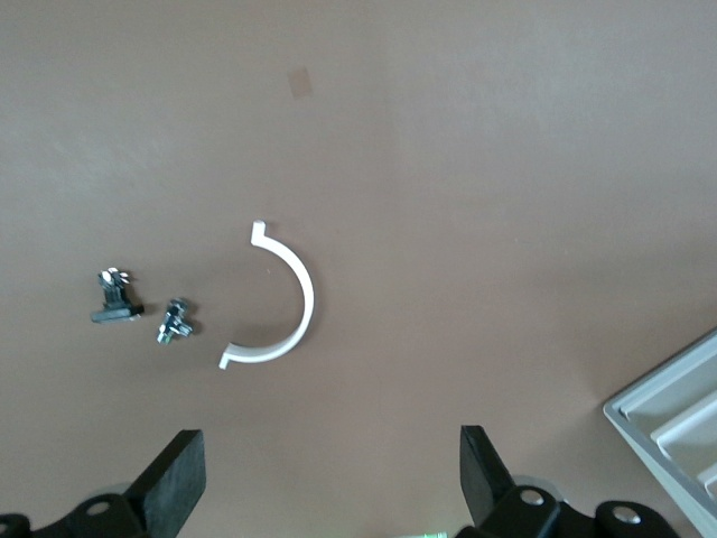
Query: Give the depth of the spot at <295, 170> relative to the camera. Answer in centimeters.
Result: 51.3 cm
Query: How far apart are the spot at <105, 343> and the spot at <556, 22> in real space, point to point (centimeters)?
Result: 66.8 cm
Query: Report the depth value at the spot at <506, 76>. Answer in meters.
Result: 0.485 m
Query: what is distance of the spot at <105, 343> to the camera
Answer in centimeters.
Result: 56.8 cm
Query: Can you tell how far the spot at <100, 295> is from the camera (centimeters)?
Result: 55.2 cm
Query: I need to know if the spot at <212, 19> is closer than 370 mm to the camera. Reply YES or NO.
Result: NO
